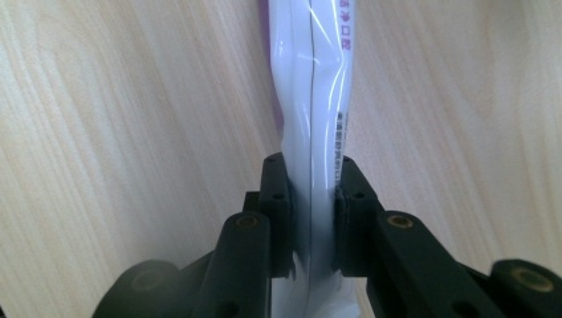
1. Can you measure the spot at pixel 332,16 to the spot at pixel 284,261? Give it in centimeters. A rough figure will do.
6 cm
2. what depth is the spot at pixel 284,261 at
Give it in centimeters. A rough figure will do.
8 cm
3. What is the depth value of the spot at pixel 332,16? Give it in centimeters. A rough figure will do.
7 cm
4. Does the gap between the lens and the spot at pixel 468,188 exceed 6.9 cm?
Yes
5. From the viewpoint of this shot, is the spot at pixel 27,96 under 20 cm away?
Yes
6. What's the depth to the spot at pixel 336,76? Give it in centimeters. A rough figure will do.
7 cm
